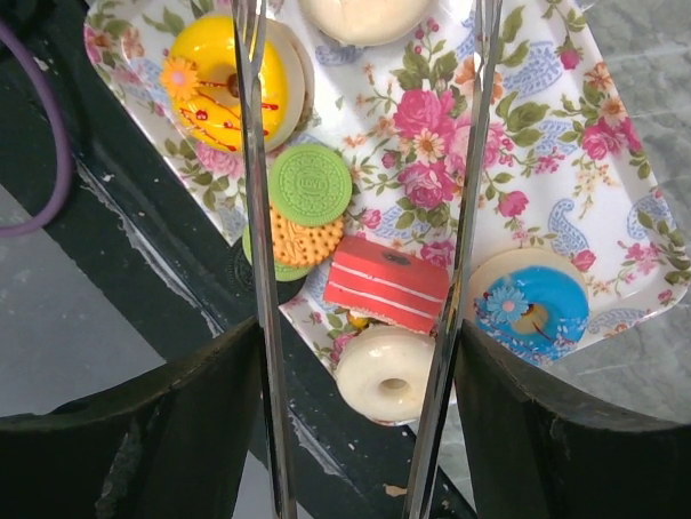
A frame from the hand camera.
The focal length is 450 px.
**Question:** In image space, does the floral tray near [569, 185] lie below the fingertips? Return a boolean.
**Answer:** False.

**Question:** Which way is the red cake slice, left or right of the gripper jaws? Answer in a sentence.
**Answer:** For alignment with the red cake slice, the direction of travel is right.

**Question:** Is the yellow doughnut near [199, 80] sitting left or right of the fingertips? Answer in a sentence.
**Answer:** With respect to the fingers, the yellow doughnut near [199, 80] is located on the left.

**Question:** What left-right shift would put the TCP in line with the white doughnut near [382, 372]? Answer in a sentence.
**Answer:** Centering the tool tip on the white doughnut near [382, 372] calls for a sideways translation of 1.0 centimetres right.

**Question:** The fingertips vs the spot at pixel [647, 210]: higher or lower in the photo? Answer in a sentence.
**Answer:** In the photo, the fingertips appear lower than the spot at pixel [647, 210].

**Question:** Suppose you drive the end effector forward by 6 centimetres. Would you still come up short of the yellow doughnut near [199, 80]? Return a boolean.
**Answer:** true

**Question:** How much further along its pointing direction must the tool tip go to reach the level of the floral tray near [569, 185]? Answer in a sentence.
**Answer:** Along the gripper's pointing direction, the floral tray lies ahead of the fingertips by 11.0 centimetres.

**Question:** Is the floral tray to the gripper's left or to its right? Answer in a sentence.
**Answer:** Relative to the gripper, the floral tray is on the right.

